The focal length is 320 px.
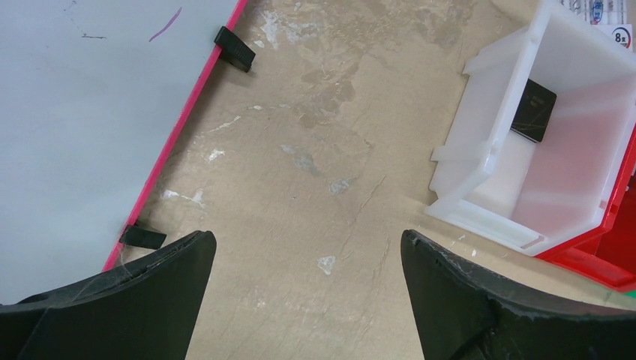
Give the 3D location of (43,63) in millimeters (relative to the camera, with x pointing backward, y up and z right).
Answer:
(-156, 59, -137)

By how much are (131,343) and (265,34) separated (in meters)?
0.247

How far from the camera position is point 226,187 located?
265 millimetres

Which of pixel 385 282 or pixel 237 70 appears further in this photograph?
pixel 385 282

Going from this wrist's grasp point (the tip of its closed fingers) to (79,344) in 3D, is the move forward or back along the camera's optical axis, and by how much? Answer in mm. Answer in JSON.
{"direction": "back", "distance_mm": 83}

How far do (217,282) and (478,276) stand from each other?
0.227 meters

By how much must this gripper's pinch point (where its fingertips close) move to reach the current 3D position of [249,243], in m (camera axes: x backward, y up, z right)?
(-0.123, -0.026, -0.054)

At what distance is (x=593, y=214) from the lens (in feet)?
0.827

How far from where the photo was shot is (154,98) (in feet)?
0.674

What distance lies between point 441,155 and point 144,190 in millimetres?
243

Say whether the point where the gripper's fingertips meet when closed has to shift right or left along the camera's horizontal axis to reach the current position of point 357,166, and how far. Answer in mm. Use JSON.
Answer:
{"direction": "right", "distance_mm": 39}

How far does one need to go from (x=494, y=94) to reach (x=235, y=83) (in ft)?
0.679

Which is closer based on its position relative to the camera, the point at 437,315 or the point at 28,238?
the point at 437,315

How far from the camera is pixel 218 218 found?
0.264 meters

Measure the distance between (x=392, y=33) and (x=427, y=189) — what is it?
147 millimetres

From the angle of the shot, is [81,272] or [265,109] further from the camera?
[265,109]

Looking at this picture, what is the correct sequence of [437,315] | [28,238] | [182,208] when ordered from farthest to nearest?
[182,208] > [28,238] > [437,315]

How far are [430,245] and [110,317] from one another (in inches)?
3.90

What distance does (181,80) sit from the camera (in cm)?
21.5

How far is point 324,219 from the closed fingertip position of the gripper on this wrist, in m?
0.137

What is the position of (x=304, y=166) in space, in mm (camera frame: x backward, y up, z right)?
(-278, 15, -16)

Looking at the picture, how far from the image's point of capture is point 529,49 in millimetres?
232

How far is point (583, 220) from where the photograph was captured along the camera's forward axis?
25.7 cm

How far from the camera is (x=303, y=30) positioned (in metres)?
0.274

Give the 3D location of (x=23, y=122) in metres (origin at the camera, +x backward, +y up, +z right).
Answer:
(-0.160, 0.030, -0.150)

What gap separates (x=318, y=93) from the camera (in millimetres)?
279

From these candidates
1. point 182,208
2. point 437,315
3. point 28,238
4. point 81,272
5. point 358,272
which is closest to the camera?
point 437,315
